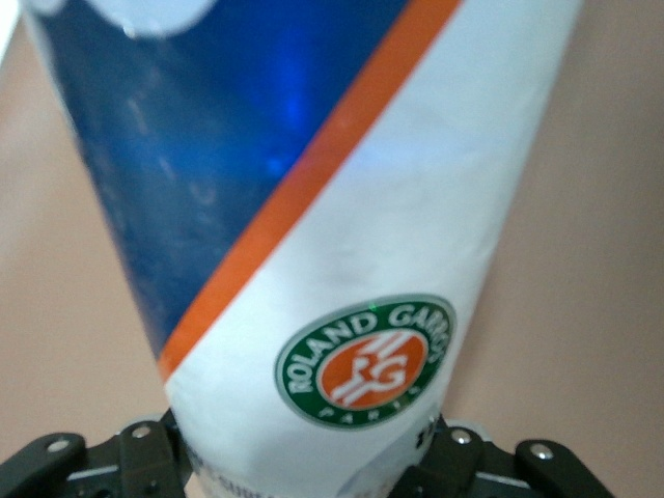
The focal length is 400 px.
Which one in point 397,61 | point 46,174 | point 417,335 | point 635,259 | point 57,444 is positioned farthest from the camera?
point 46,174

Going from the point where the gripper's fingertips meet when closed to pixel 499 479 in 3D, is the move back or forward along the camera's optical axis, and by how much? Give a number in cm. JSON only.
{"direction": "back", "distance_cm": 6.2}

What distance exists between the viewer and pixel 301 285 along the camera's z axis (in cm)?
6.6

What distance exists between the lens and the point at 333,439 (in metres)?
0.085

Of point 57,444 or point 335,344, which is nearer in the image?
point 335,344

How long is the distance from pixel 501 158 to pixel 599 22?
240 millimetres

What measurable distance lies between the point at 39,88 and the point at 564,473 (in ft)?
1.446

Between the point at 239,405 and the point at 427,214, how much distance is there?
2.08 inches

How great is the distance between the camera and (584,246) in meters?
0.228

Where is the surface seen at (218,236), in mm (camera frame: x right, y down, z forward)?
(-18, -3, 63)

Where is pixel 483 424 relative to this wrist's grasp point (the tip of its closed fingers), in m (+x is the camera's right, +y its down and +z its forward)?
(0.094, 0.034, 0.060)

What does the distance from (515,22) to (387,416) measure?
3.11 inches

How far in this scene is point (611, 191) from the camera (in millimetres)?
229

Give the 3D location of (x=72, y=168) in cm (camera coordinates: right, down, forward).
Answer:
(-21.2, -6.8, 32.1)

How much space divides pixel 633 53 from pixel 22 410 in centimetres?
47.7

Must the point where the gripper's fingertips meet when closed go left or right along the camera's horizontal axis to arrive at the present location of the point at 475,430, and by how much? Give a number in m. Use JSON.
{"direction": "right", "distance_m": 0.053}

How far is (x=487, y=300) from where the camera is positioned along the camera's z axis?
9.23 inches

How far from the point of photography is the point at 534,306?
0.228 metres

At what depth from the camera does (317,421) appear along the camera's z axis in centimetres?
8.2

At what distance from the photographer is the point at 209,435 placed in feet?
0.297

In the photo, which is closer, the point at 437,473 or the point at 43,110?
the point at 437,473

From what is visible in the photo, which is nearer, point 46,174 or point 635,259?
point 635,259

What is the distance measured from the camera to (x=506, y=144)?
0.268 feet

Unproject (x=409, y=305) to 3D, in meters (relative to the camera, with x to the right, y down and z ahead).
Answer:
(0.013, 0.009, 0.073)

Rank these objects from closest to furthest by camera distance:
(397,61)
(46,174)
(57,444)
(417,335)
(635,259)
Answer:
1. (397,61)
2. (417,335)
3. (57,444)
4. (635,259)
5. (46,174)

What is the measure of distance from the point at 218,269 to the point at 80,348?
0.292 m

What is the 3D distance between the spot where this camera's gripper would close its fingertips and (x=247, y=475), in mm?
73
